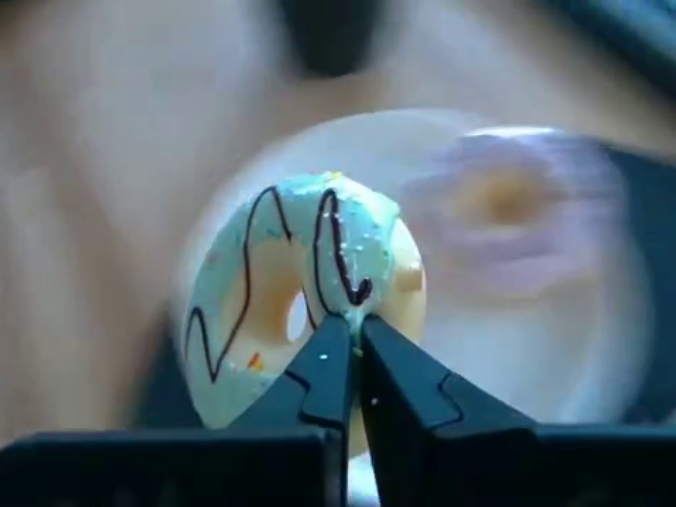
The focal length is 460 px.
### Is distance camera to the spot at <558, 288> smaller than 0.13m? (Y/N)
N

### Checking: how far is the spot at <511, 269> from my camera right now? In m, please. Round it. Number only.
0.24

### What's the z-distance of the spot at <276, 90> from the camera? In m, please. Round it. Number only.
0.31

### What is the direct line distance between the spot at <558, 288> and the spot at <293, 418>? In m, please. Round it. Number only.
0.20

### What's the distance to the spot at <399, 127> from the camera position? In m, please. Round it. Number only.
0.26

